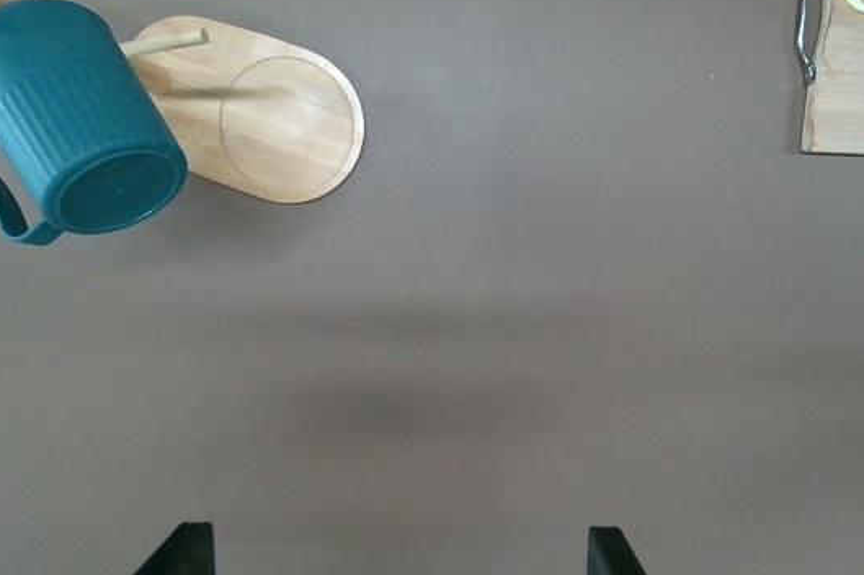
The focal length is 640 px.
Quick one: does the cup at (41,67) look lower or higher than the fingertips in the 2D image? In the 2D image, the cup at (41,67) appears higher than the fingertips.
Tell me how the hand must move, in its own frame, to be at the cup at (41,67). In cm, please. The gripper should go 19.5 cm to the left, 16.4 cm up and 16.9 cm forward.
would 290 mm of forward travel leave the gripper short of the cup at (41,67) No.
